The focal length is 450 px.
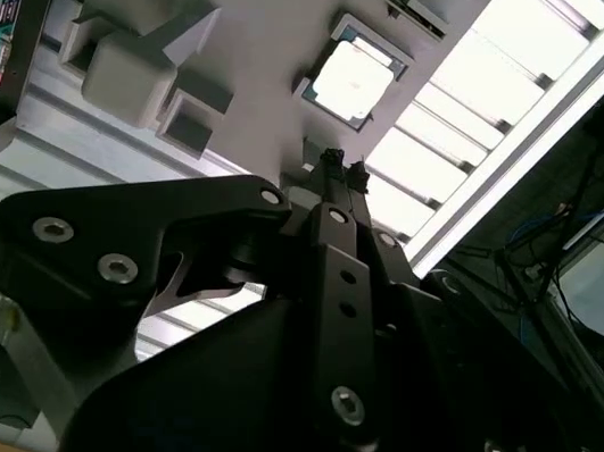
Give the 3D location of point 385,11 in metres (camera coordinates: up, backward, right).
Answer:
(0.137, -0.284, 0.053)

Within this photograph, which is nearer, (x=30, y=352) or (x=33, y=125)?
(x=30, y=352)

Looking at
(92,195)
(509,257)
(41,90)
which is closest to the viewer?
(92,195)

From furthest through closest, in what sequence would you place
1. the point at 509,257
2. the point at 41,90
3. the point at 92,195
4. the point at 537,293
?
the point at 509,257 > the point at 537,293 > the point at 41,90 > the point at 92,195

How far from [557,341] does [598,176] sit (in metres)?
0.472

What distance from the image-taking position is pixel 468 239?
1.394 m

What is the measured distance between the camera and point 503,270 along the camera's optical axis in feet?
4.208

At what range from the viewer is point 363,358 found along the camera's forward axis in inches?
2.92

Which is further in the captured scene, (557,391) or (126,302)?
(557,391)

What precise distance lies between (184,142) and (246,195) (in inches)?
8.00

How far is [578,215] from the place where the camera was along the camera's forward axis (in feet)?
3.842

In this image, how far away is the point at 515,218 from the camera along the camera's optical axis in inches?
53.42

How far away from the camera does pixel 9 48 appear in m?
0.283

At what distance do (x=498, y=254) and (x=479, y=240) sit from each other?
0.297 ft

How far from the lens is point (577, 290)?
1345mm

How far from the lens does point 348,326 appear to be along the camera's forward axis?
0.080m

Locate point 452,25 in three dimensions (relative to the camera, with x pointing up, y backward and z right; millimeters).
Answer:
(130, -288, 97)

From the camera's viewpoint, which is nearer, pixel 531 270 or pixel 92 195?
pixel 92 195

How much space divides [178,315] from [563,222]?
1.167 meters

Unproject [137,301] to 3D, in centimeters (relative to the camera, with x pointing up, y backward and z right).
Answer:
(-1.2, -7.2, -2.6)

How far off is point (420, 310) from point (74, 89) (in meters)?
0.318

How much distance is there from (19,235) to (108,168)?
31.0cm

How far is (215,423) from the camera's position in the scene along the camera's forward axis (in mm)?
61
